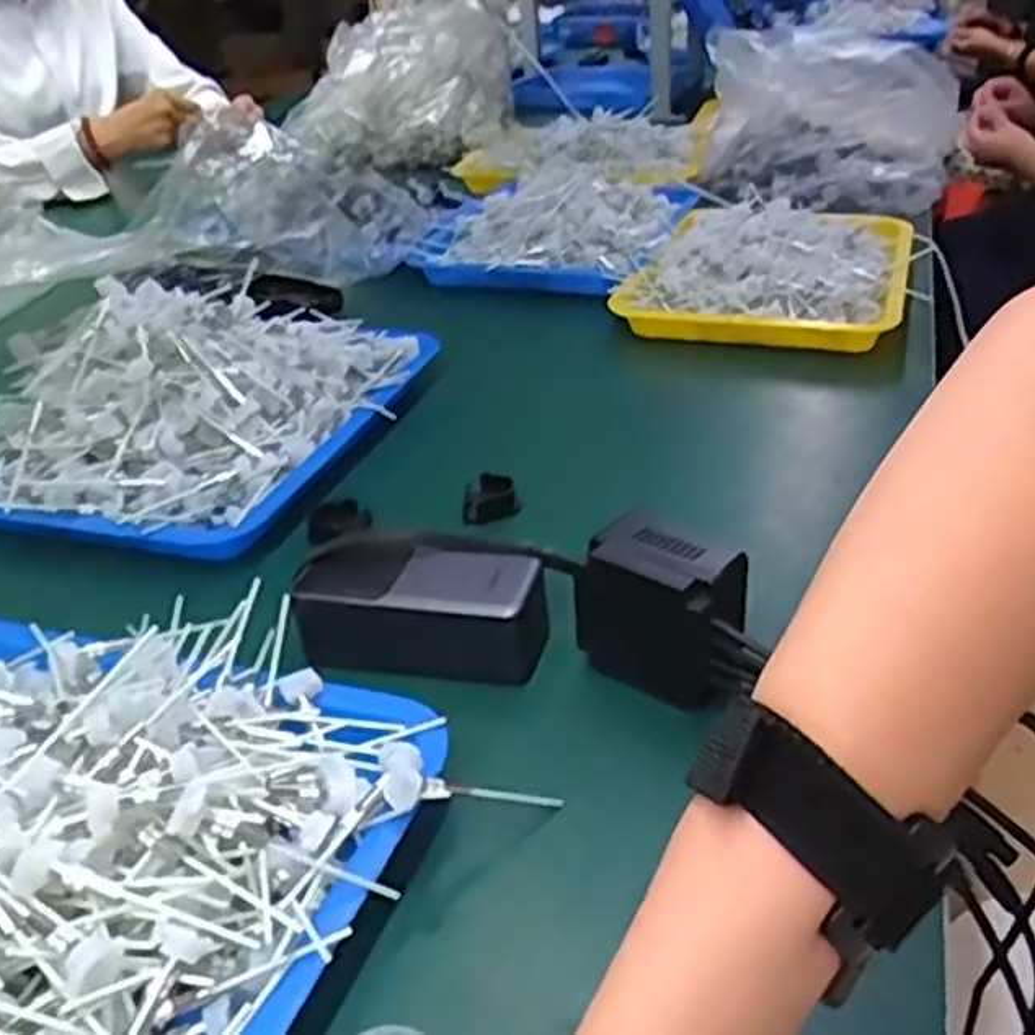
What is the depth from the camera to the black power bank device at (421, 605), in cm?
54.9
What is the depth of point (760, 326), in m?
0.962
